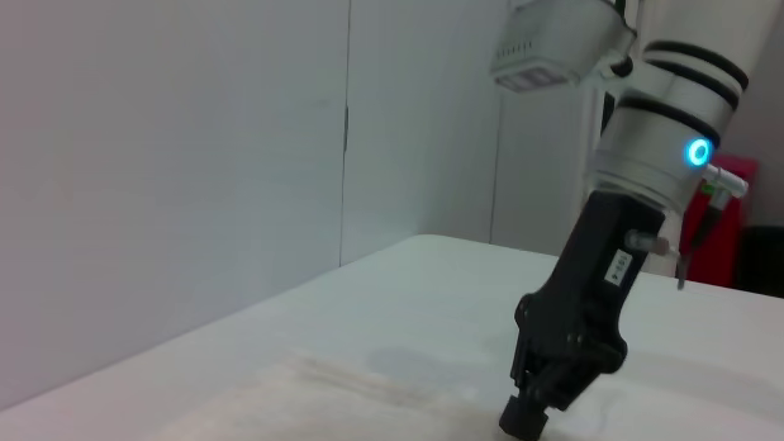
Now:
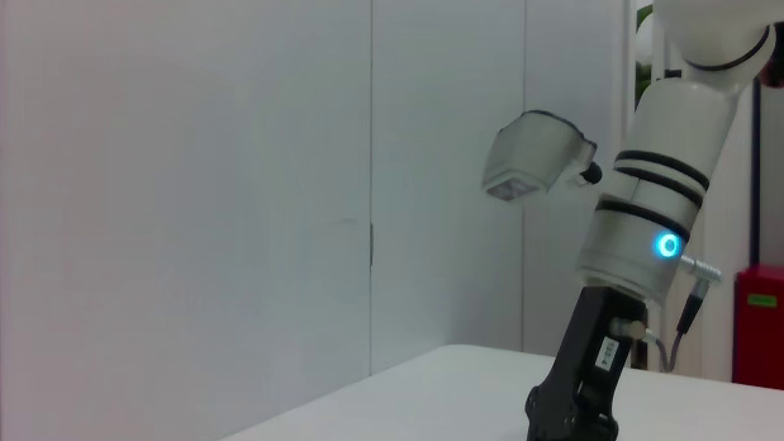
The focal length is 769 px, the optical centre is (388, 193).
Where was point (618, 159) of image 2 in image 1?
[649, 49]
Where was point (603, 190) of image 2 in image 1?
[631, 85]
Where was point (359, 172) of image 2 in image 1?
[335, 49]
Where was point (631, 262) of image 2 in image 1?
[656, 170]
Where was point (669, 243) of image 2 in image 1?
[700, 150]
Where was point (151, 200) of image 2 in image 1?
[101, 72]
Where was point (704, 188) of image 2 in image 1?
[742, 88]
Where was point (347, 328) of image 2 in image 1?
[318, 218]
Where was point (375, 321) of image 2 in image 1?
[347, 210]
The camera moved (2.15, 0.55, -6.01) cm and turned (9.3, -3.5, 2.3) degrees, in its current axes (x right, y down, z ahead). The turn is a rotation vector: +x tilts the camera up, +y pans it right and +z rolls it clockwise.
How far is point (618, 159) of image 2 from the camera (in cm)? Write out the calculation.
Same point in image 1: (649, 49)
Lens distortion: small
Corrected for the turn = (649, 49) rotated by (-9.3, 3.5, -2.3) degrees = (694, 162)
Shift in x = 694 - 618 = 76 px
Pixels from centre = 694 - 388 = 306 px
Depth = (focal length * move right - pixels from centre * move ahead) / shift = (769 * 2.15 - 306 * (-6.01)) / 76 = (1653.35 - (-1839.06)) / 76 = 3492.41 / 76 = 46.0 cm
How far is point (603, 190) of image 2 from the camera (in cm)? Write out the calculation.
Same point in image 1: (631, 85)
Lens distortion: small
Corrected for the turn = (631, 85) rotated by (-9.3, 3.5, -2.3) degrees = (679, 199)
Shift in x = 679 - 603 = 76 px
Pixels from centre = 679 - 388 = 291 px
Depth = (focal length * move right - pixels from centre * move ahead) / shift = (769 * 2.15 - 291 * (-6.01)) / 76 = (1653.35 - (-1748.91)) / 76 = 3402.26 / 76 = 44.8 cm
